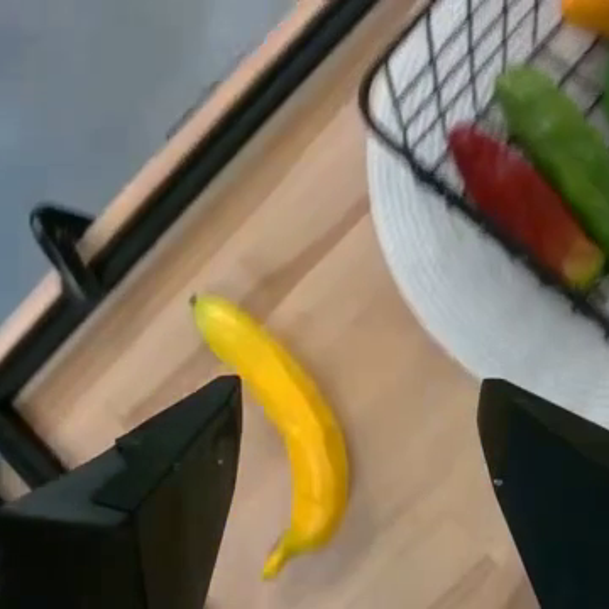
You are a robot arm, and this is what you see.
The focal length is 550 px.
- Which direction of camera yaw, right or left, would take the cucumber farther from the middle of the image?
= left
- Suppose I mirror this picture across its horizontal axis. Would the cucumber then appear on the right or left?
= right
- Suppose the picture is rotated 270 degrees clockwise. Is the red pepper at pixel column 520, row 202 then in the bottom or top half?
= top
